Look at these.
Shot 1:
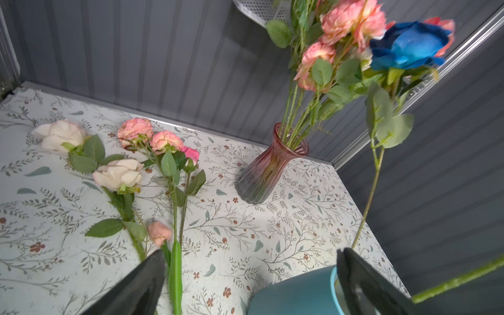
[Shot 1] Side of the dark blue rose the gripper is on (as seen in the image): left
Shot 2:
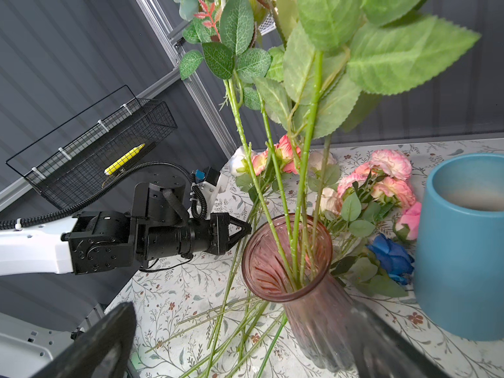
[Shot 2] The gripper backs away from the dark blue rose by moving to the left.
